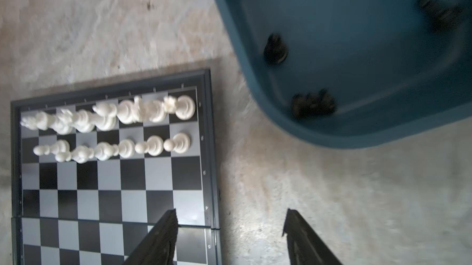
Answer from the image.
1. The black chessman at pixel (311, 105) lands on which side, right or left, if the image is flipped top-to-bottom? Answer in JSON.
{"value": "right"}
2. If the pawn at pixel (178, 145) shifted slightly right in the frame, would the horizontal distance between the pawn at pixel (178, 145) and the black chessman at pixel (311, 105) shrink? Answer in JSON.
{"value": "yes"}
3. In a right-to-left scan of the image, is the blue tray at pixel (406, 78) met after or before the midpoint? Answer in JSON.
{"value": "before"}
